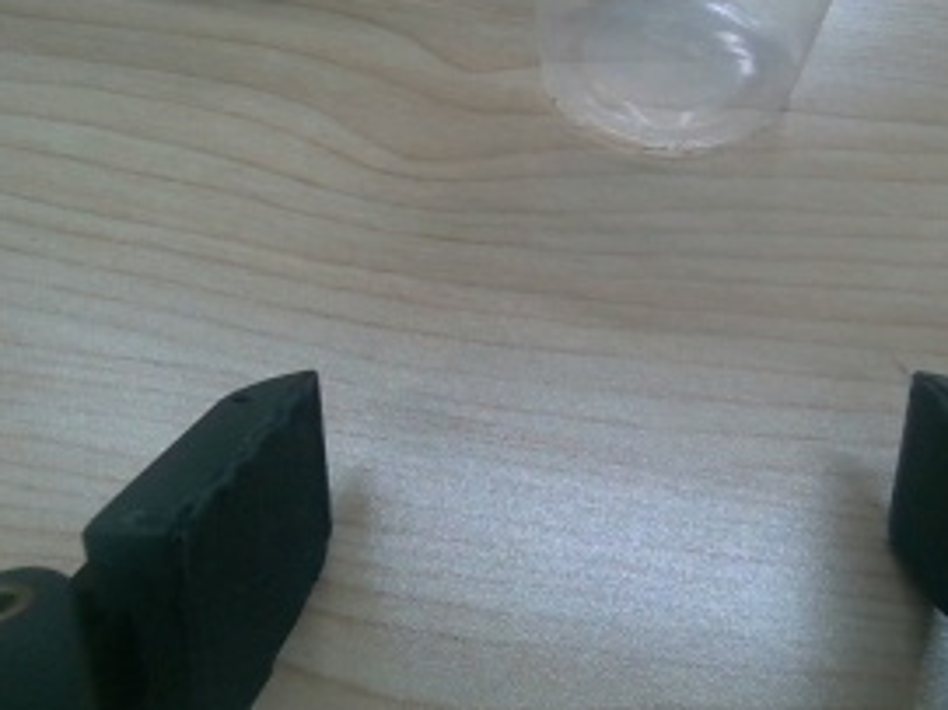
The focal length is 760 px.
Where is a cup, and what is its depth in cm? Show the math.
Pixel: (676, 33)
Opposite edges: (540, 54), (806, 54)
Size in the image = 806 - 540 = 266 px
True size ≈ 5.0 cm
Distance from the camera = focal length * true size / size in the image = 760 * 5.0 / 266 = 14.3 cm
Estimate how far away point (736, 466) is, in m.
0.108
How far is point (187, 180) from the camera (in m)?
0.135
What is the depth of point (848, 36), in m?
0.153
